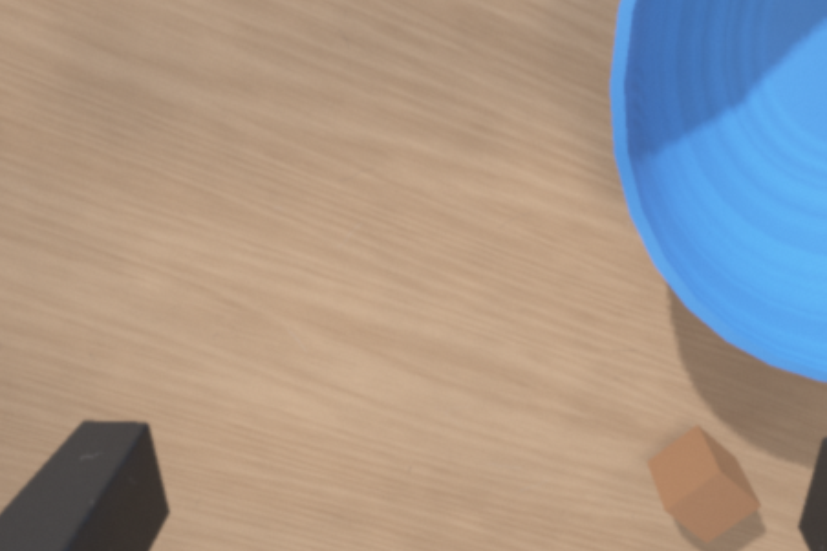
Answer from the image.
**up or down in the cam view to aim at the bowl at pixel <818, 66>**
up

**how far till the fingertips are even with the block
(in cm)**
11.1

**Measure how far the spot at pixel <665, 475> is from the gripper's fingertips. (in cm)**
17.9

